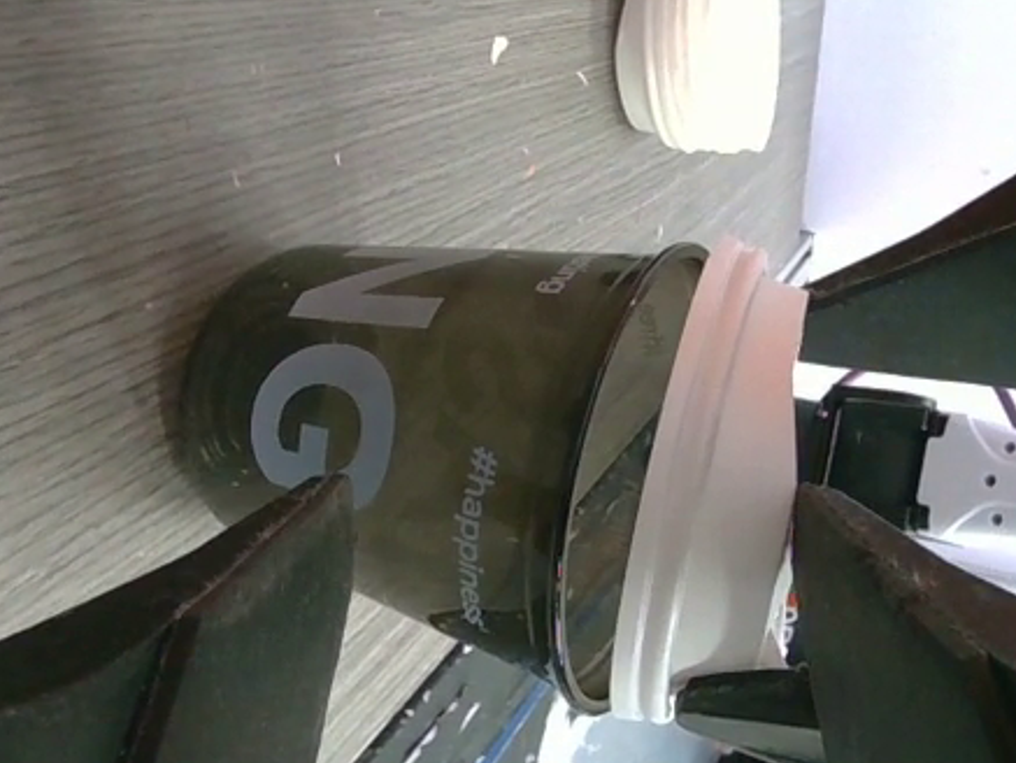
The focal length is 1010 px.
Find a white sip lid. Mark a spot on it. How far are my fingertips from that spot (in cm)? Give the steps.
Where the fingertips would meet: pixel (568, 497), depth ≈ 14.9 cm
White sip lid: pixel (712, 522), depth ≈ 14.8 cm
Forward = object depth - fingertip depth = 14.8 - 14.9 = -0.1 cm
Right of the fingertips ≈ 2.1 cm
Down from the fingertips ≈ 0.4 cm
Total distance = √(forward² + right² + down²) = √((-0.1)² + 2.1² + 0.4²) = 2.1 cm
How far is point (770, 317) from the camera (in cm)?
15.9
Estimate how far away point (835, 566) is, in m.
0.119
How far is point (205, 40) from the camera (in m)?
0.191
